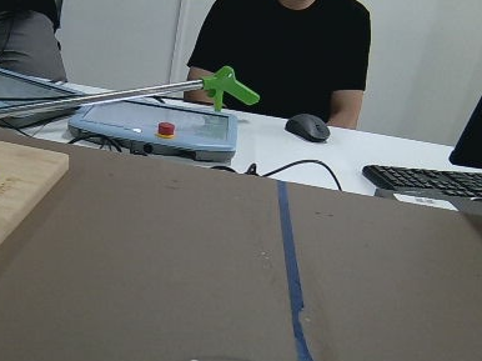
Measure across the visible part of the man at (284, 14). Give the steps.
Real size ≈ 42.9 cm
Edges: (214, 3), (370, 29)
Apparent size = √((370 − 214)² + (29 − 3)²) = 158 px
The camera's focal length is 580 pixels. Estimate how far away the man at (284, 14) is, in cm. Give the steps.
Depth = focal length × real size ÷ apparent size = 580 × 42.9 ÷ 158 = 157.5 cm
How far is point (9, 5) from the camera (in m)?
1.587
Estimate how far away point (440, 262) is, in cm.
54.2
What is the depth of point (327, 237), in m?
0.555
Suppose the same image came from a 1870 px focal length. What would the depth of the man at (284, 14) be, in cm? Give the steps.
Depth = focal length × real size ÷ apparent size = 1870 × 42.9 ÷ 158 = 507.7 cm
